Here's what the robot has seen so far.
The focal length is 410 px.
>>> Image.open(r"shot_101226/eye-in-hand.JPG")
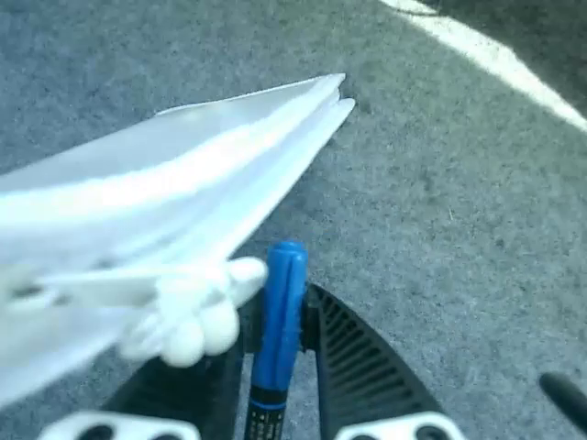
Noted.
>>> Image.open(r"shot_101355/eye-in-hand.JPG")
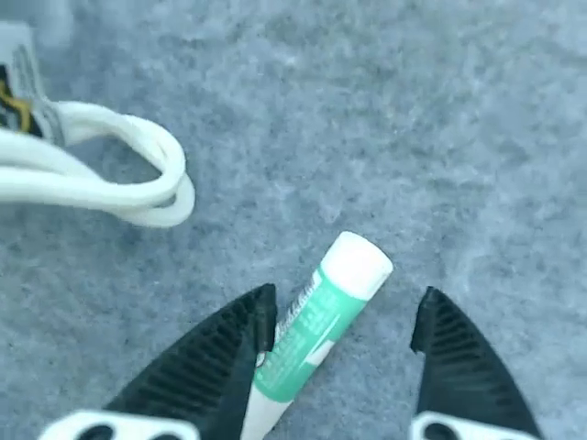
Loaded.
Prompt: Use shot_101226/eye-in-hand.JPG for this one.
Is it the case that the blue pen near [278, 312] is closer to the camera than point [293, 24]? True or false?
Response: True

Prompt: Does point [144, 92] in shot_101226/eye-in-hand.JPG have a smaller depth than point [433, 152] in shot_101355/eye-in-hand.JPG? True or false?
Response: False

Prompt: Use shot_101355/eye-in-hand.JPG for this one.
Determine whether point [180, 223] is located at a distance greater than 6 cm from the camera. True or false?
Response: True

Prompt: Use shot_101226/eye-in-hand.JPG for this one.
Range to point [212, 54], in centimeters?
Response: 30.7

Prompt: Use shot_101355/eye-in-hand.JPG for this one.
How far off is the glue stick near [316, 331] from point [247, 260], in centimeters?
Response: 3.6

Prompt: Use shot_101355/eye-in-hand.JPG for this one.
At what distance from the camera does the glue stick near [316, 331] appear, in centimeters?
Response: 13.3

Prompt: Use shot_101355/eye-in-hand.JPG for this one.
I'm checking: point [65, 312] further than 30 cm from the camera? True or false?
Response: False

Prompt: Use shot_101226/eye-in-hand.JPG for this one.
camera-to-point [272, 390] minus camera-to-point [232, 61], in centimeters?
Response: -18.1

